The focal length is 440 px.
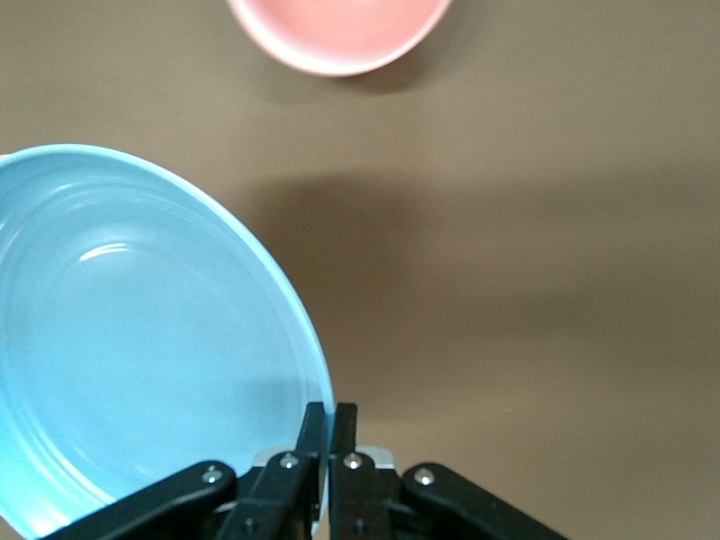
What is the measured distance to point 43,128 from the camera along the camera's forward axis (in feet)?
1.091

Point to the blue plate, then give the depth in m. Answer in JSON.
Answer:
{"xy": [134, 339], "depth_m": 0.175}

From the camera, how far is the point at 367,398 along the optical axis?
0.367 m

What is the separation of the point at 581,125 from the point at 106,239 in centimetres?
28.4

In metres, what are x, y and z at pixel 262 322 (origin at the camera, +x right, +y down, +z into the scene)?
(-0.037, 0.019, 0.163)

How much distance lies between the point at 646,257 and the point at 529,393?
0.438 ft

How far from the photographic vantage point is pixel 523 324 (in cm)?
33.1

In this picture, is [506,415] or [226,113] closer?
[226,113]

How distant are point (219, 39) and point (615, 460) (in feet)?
1.458

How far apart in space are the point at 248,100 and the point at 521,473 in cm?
37.0

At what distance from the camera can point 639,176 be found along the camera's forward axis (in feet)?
0.950

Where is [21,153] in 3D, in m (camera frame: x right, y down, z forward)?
(-0.115, -0.040, 0.146)

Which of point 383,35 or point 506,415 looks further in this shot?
point 506,415

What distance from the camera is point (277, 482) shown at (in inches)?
4.28

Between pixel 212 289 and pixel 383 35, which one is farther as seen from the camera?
pixel 383 35

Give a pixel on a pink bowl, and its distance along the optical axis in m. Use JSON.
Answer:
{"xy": [336, 28], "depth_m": 0.276}

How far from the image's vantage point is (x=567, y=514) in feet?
1.231

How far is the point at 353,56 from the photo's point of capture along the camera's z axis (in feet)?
0.849

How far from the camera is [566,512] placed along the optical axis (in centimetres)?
37.5
